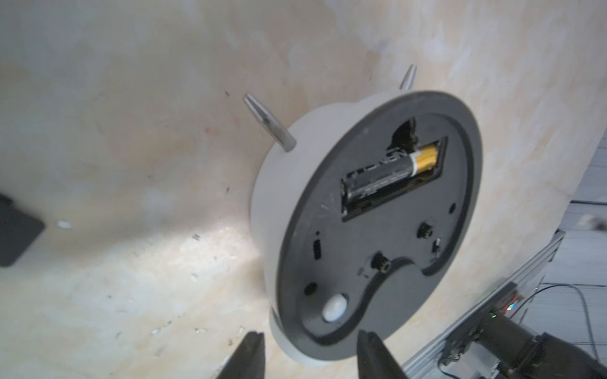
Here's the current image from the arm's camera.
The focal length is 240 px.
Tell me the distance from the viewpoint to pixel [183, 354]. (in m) Around 0.129 m.
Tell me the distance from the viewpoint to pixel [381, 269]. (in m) Around 0.100 m.
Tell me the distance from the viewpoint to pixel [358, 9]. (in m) Around 0.112 m.
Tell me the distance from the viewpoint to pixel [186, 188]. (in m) Around 0.100 m.
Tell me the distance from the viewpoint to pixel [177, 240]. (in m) Around 0.106 m.
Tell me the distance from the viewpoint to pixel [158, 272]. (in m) Around 0.106 m.
